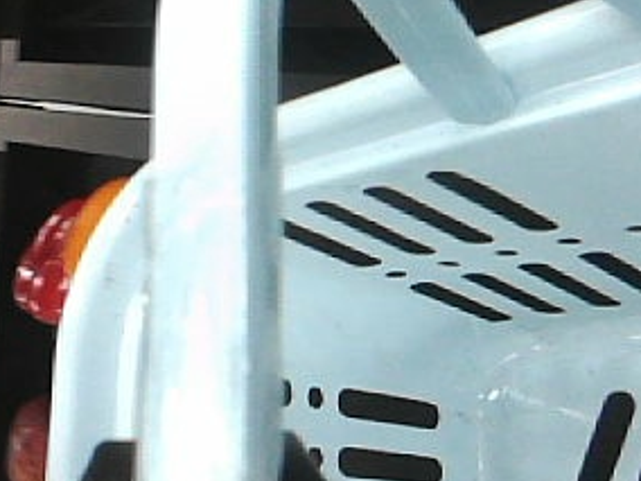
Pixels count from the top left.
Q: Would pixel <387, 477> be more than 20 centimetres from the camera in this shot? Return a boolean.
A: true
Q: Distance of pixel <596, 240> from the lens? Round it. Write numbers in words.
A: twenty-eight centimetres
Q: Next, the distance between pixel <511, 409> and pixel <129, 457>. Round it. Write numbers in words.
A: twenty-four centimetres
Q: How far is pixel <583, 62> from where the picture was taken? Round it. Write numbers in words.
A: twenty-one centimetres
Q: Guess how far pixel <129, 457> is from the lens. Round it. Write numbers in words.
A: eleven centimetres
